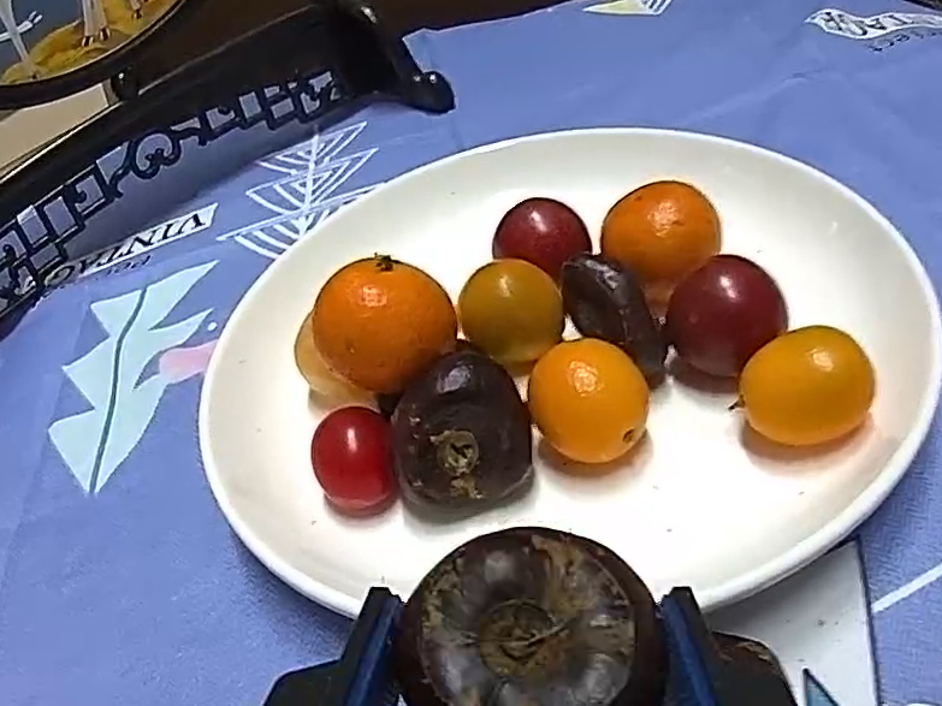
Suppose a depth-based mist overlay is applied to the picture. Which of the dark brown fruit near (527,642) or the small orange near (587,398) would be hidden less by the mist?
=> The dark brown fruit.
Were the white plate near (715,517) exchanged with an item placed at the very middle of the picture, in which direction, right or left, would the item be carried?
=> Right.
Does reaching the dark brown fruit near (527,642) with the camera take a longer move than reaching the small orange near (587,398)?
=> No.
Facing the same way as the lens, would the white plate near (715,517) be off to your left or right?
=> Right.
